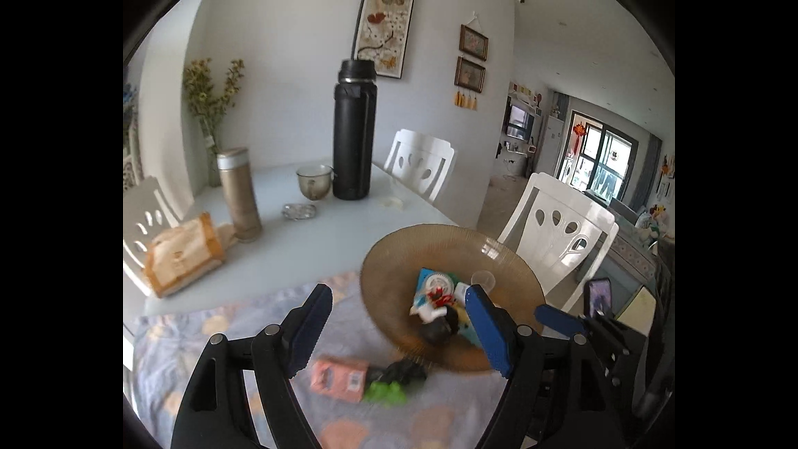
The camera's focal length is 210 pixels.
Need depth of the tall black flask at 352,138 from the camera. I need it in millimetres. 481 mm.
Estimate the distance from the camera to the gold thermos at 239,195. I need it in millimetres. 331 mm.
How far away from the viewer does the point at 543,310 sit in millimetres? 151 mm.
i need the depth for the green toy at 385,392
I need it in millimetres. 178 mm.
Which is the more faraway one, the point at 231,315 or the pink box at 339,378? The point at 231,315.
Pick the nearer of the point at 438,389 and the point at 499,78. The point at 438,389.
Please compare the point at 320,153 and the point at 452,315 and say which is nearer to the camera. The point at 452,315.
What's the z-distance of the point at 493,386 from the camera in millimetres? 198 mm.
